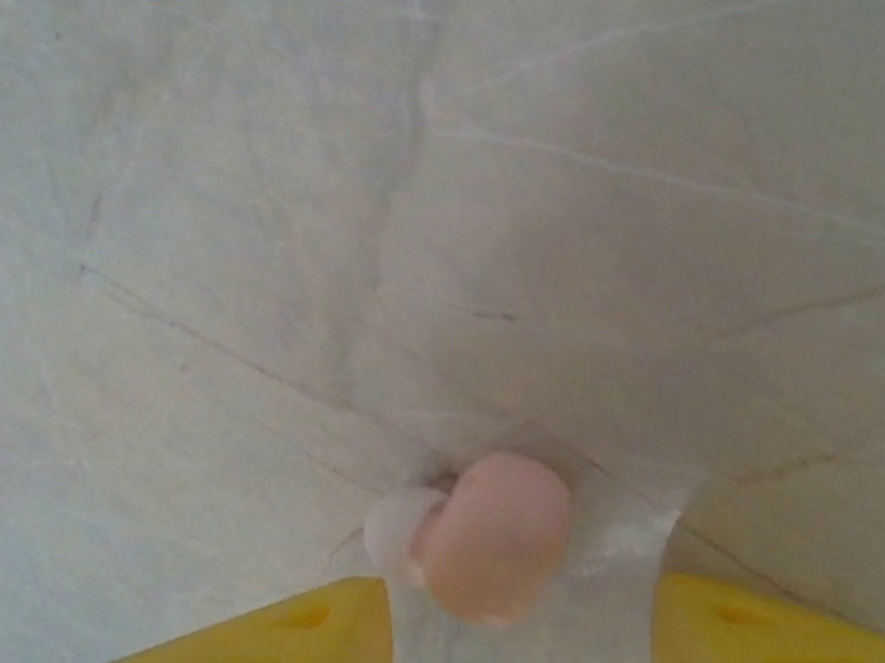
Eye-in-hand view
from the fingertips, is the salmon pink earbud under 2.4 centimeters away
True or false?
True.
